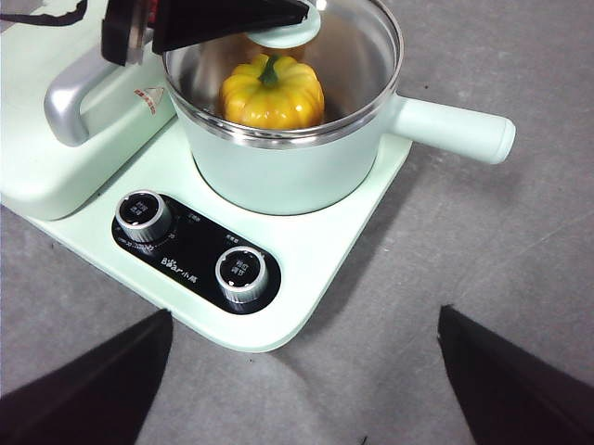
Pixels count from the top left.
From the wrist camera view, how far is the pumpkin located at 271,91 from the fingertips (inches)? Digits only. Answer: 8.9
